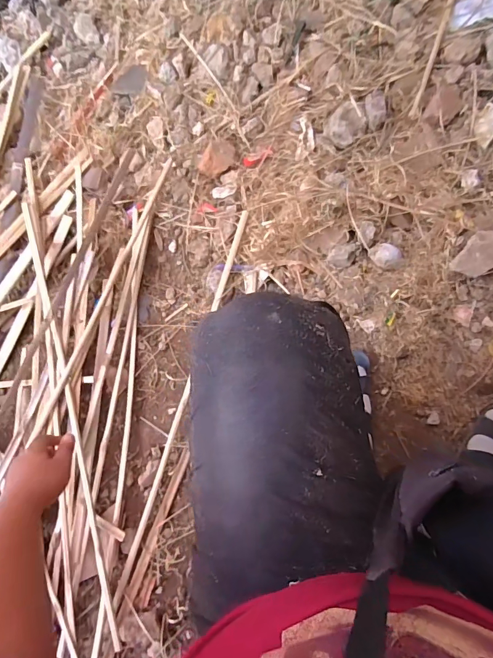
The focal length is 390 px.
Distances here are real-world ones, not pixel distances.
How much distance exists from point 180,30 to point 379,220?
1.980 ft

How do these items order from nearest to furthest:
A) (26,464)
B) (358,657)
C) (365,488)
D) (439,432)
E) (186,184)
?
(358,657) < (365,488) < (26,464) < (439,432) < (186,184)

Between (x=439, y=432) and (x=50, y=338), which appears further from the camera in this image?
(x=50, y=338)

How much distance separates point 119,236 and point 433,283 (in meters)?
0.648

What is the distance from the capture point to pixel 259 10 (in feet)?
2.929

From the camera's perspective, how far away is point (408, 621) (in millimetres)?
242

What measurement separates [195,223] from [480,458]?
2.279 ft

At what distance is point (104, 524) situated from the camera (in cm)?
71.6

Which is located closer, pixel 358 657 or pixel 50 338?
pixel 358 657

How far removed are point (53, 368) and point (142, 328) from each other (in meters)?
0.191

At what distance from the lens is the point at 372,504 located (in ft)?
1.204

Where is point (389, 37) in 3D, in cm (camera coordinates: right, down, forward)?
(28.2, -56.2, 82.9)

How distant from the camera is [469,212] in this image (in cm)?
76.1

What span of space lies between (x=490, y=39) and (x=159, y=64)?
65.2 cm

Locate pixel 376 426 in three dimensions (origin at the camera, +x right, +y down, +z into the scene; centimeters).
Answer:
(24.7, 19.0, 72.1)

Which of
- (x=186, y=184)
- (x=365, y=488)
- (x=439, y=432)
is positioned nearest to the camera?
(x=365, y=488)

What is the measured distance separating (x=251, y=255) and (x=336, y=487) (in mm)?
538

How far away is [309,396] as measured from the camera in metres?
0.357

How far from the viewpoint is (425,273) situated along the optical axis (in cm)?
72.7

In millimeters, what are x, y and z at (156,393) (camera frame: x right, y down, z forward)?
(-186, 142, 808)

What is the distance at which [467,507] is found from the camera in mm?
307

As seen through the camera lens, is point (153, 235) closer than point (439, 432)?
No

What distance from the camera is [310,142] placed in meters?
0.820
